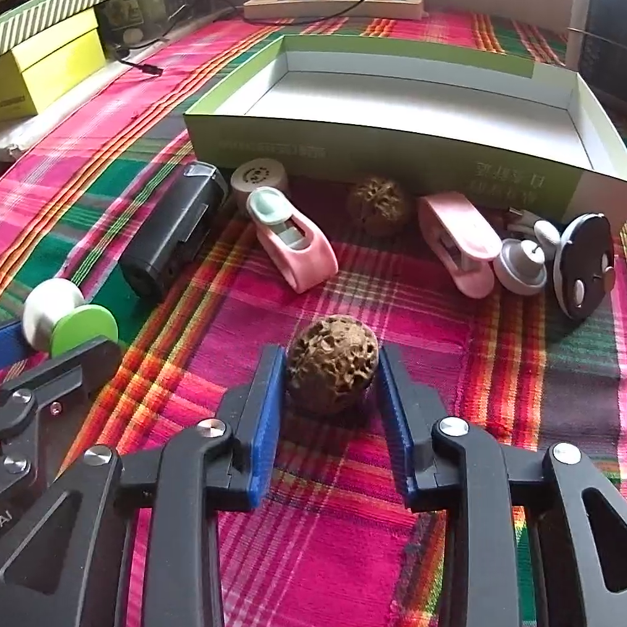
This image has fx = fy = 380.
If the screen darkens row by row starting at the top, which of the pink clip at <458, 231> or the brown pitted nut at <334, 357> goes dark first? the pink clip
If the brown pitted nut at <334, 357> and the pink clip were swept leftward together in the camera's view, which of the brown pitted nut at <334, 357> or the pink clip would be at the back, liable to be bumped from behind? the pink clip
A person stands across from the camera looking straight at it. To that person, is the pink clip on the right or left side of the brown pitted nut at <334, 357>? left
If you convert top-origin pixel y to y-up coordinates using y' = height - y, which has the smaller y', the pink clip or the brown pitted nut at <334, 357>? the brown pitted nut
